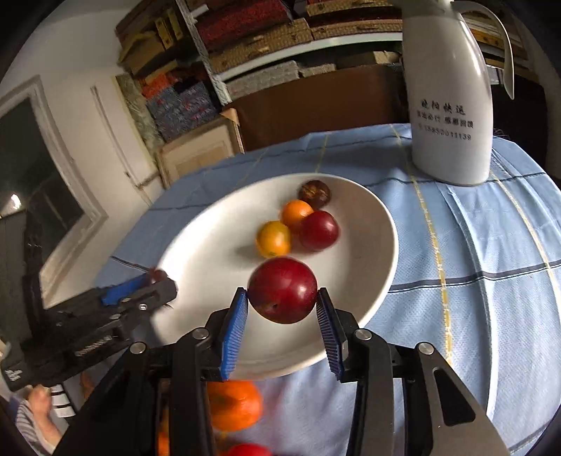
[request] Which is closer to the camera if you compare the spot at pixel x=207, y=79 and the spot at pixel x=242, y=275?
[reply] The spot at pixel x=242, y=275.
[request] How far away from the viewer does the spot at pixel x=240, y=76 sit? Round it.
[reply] 35 inches.
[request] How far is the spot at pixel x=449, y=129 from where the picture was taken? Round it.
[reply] 7 inches.
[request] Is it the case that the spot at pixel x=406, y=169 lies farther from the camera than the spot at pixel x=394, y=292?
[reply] Yes.
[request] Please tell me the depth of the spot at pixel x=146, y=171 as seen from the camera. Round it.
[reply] 48 inches.
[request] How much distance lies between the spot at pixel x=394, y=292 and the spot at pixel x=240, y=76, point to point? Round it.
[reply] 48 inches.
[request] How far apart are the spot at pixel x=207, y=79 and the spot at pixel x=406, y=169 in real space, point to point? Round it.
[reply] 49 inches.
